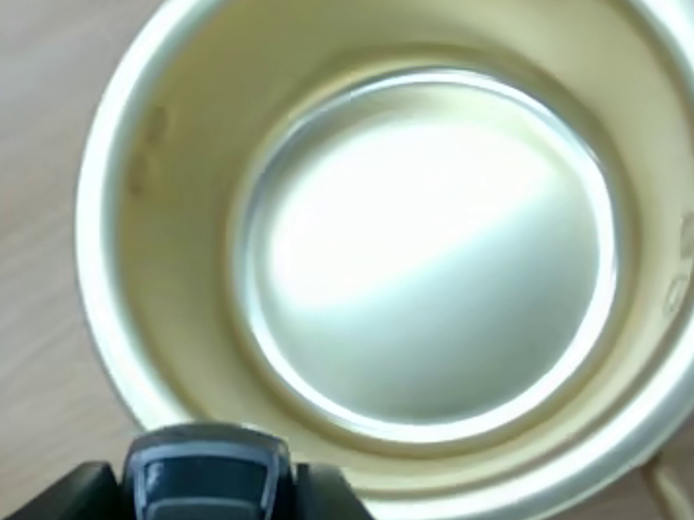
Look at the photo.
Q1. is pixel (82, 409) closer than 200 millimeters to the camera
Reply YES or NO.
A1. NO

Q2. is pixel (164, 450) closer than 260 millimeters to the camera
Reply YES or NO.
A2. YES

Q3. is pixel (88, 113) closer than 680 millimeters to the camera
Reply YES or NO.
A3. YES

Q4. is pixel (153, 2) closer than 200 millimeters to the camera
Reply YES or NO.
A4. NO

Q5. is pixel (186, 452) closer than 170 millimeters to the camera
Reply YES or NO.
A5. YES

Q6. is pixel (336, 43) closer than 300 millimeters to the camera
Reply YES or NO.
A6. YES

